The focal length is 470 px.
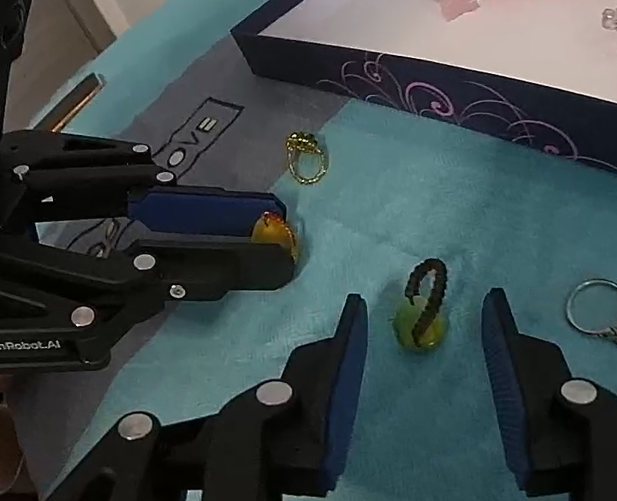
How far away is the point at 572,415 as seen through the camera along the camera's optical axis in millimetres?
67

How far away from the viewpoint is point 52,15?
1124mm

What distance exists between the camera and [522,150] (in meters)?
0.148

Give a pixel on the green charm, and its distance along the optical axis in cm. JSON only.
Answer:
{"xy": [420, 327], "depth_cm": 12.3}

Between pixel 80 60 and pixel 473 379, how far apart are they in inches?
59.52

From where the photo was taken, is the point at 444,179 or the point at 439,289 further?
the point at 444,179

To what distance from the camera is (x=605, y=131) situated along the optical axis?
4.43 inches

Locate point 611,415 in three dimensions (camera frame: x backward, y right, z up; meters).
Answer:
(-0.063, 0.049, -0.030)

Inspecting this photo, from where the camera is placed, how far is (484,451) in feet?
0.339

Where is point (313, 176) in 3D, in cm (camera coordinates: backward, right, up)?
(-18.9, 0.2, 3.0)

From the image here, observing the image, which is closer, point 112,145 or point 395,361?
point 395,361

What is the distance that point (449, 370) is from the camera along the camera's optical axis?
0.120m

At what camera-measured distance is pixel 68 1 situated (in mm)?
1138

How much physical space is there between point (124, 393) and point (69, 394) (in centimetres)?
3.9

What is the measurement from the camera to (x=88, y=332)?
0.379 feet

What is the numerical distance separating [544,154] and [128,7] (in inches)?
55.12

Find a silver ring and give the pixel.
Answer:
(598, 311)

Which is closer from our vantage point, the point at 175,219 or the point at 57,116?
the point at 175,219

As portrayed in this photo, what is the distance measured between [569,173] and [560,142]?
1.1 cm
